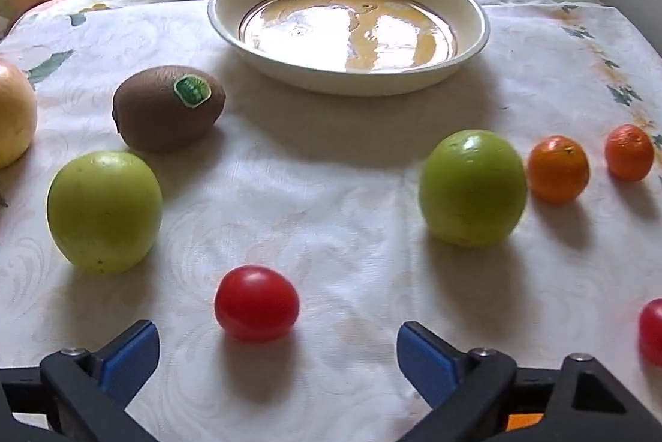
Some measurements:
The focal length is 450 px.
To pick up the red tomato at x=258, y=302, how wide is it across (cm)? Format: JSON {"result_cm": 3.2}
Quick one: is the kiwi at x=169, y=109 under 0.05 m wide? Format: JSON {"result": false}
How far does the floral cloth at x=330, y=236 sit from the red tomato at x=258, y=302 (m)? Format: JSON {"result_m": 0.058}
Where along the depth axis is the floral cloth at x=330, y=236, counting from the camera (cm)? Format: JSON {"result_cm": 20.7}
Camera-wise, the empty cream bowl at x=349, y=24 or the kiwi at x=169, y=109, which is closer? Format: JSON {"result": "kiwi"}
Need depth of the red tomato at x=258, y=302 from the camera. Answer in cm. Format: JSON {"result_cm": 16.5}
